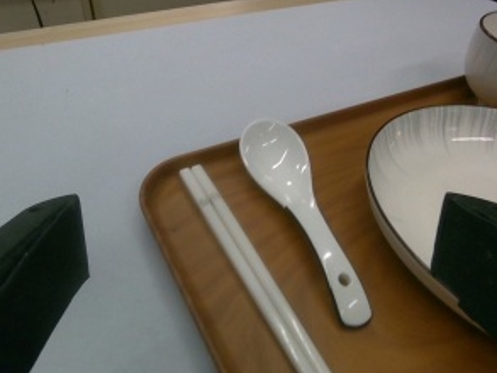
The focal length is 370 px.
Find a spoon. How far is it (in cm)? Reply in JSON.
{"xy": [295, 190], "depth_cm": 21.6}
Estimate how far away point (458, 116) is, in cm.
25.2
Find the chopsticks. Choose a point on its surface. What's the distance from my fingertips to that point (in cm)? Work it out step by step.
Where the fingertips would meet: at (253, 207), depth ≈ 11.4 cm
Chopsticks: at (245, 260), depth ≈ 18.8 cm
Forward = object depth − fingertip depth = 18.8 − 11.4 = 7.4 cm
Right of the fingertips ≈ 0.2 cm
Down from the fingertips ≈ 3.2 cm
Straight-line distance = √(forward² + right² + down²) = √(7.4² + 0.2² + 3.2²) = 8.1 cm
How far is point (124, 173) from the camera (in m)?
0.237
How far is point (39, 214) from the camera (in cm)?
7.6
